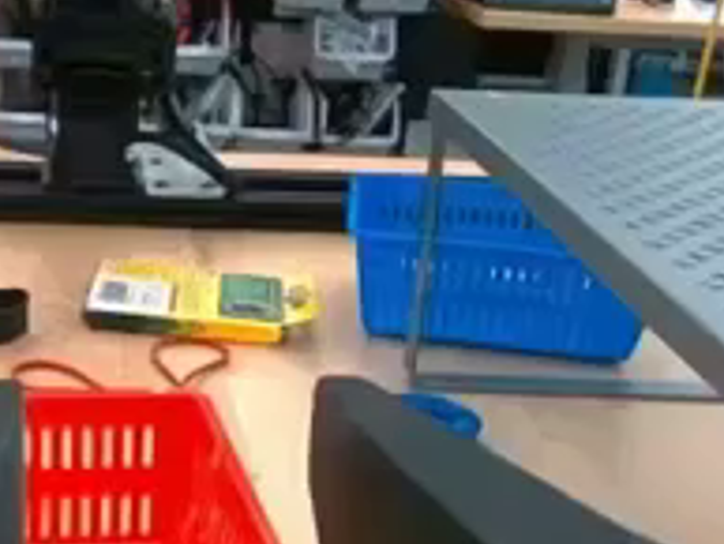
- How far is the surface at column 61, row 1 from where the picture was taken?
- around 69.1 cm
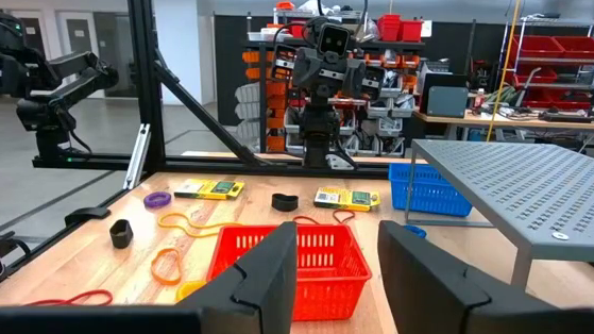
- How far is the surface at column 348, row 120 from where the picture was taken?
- around 237.3 cm
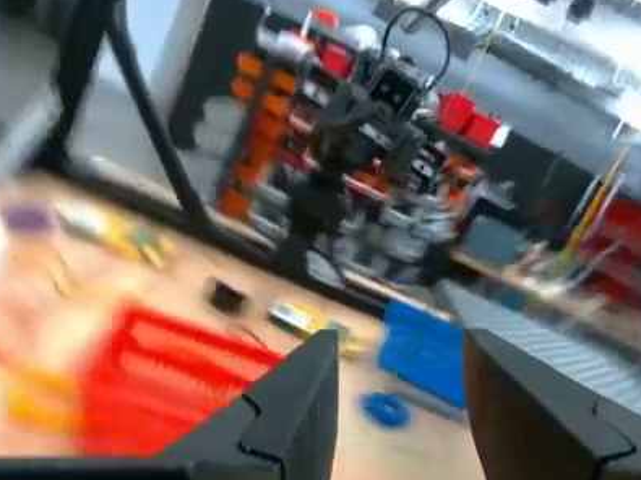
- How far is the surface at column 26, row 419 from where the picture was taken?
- around 32.5 cm
